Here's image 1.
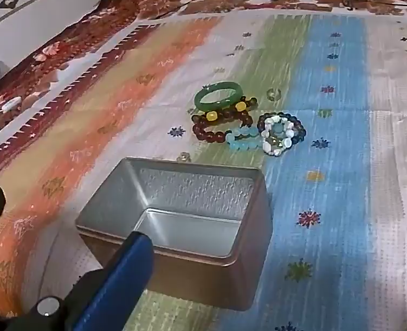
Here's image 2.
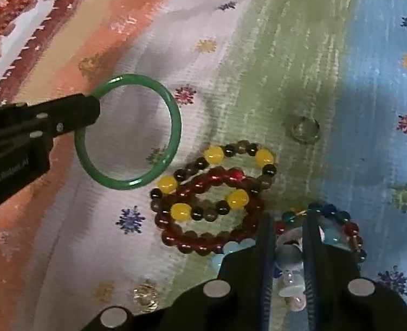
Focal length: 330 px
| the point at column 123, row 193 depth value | 26.6cm |
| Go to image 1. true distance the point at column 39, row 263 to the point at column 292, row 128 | 33.9cm |
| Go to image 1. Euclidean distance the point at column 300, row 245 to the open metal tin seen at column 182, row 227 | 11.6cm |
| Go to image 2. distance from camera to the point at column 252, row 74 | 27.6cm |
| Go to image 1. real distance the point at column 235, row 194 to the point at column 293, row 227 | 6.2cm |
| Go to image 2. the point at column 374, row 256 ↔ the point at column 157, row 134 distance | 19.5cm |
